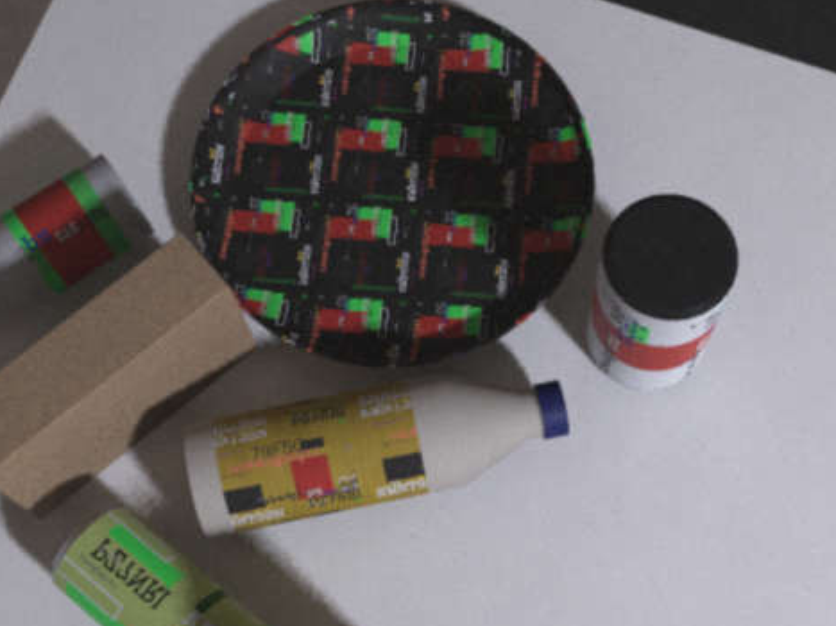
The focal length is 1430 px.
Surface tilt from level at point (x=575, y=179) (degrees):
36
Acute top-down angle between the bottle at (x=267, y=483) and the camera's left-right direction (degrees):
11
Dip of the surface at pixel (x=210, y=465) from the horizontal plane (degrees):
3
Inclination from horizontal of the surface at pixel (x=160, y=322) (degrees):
1
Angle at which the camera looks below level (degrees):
70
